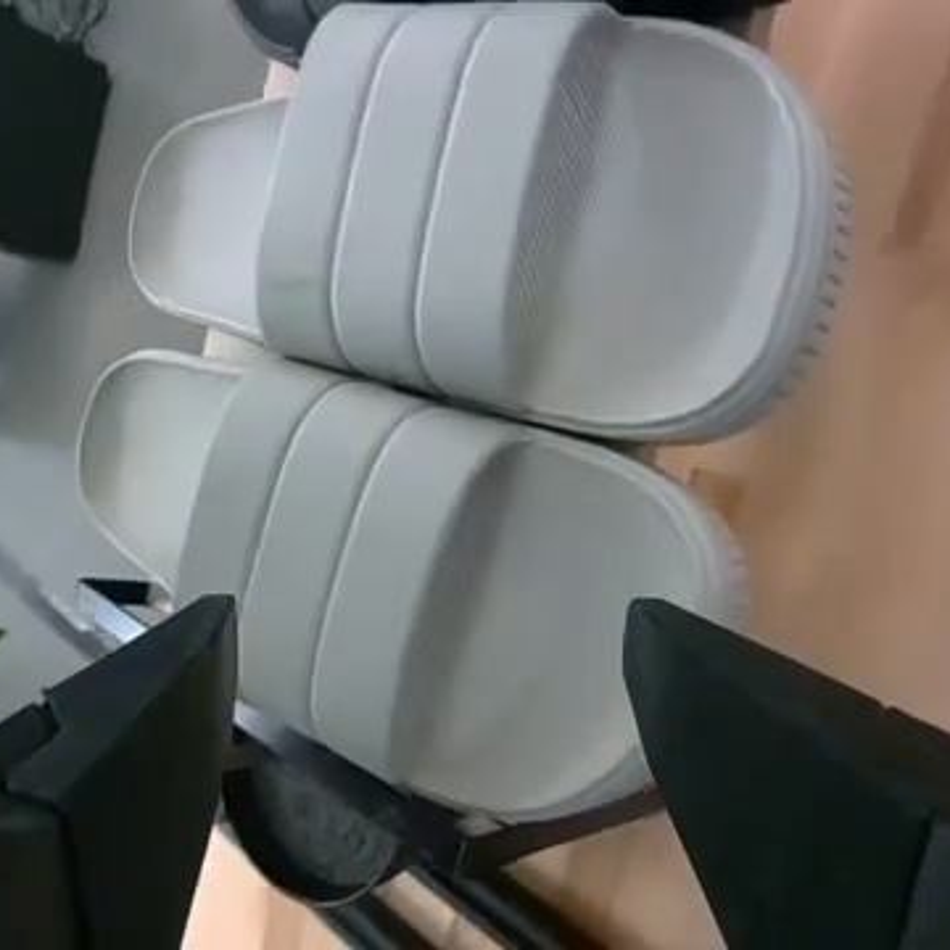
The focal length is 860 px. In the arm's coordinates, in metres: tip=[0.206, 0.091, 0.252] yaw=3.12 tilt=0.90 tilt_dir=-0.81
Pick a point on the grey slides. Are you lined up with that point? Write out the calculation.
Grey slides: pixel (481, 552)
Spot straight below the gripper: (886, 665)
Error right in the image: about -0.037 m
Error up in the image: about 0.022 m
Image right, in the arm's axes = (cos(yaw), sin(yaw)) = (cos(3.12), sin(3.12)) = (-1.000, 0.022)
Image up, in the arm's axes = (-sin(yaw), cos(yaw)) = (-0.022, -1.000)
Move = error right * image right + error up * image up = -0.037 * (-1.000, 0.022) + 0.022 * (-0.022, -1.000) = (0.037, -0.023) m
Target = tip + move = (0.206, 0.091) + (0.037, -0.023) = (0.243, 0.068) m
Length of the move = sqrt(0.037^2 + (-0.023)^2) = 0.044 m
Lined up (within 0.02 m)? 0.044 >= 0.02, so no
